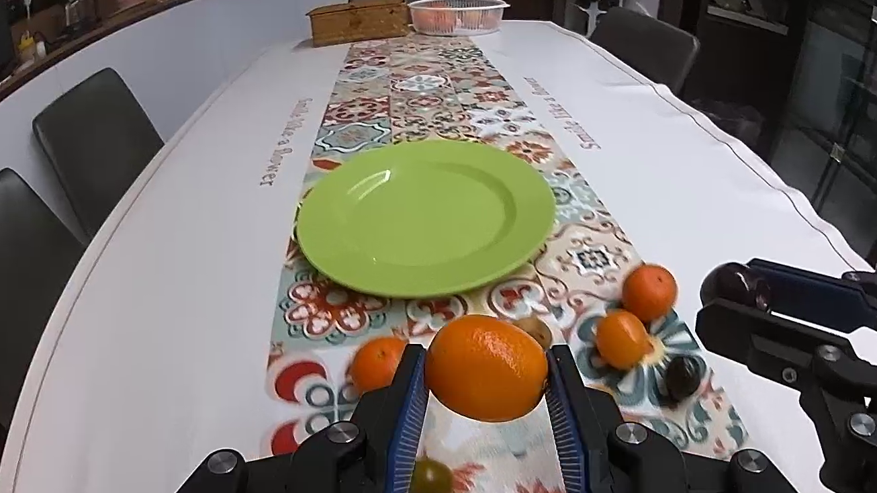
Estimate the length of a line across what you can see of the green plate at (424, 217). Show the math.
True size ≈ 21.8 cm
Edges: (295, 219), (555, 219)
Size in the image = 555 − 295 = 260 px
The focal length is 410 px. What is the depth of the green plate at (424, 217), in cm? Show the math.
Depth = focal length × true size ÷ size in the image = 410 × 21.8 ÷ 260 = 34.4 cm
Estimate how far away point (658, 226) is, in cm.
36.1
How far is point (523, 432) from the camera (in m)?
0.216
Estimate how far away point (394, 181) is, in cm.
39.5
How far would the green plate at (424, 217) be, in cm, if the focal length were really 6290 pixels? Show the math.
Depth = focal length × true size ÷ size in the image = 6290 × 21.8 ÷ 260 = 527.4 cm
